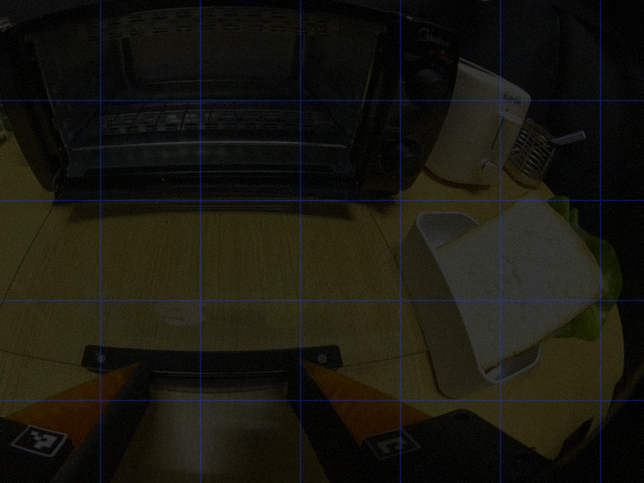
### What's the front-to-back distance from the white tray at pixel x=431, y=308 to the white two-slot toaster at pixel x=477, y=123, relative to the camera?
3.5 in more distance.

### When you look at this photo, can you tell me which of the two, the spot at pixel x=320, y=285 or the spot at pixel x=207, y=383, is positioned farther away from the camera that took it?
The spot at pixel x=320, y=285 is the more distant one.

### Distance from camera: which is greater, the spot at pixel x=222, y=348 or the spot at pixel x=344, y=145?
It would be the spot at pixel x=344, y=145.

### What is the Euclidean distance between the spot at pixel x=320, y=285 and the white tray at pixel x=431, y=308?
Estimated: 3.2 in.

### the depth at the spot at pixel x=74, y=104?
The spot at pixel x=74, y=104 sits about 7.1 in away.

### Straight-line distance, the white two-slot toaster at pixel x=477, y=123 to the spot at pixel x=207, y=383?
About 14.1 in apart.

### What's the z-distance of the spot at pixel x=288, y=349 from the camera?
6.7 in from the camera.

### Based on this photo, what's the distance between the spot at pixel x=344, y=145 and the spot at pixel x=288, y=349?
Approximately 7.5 in.

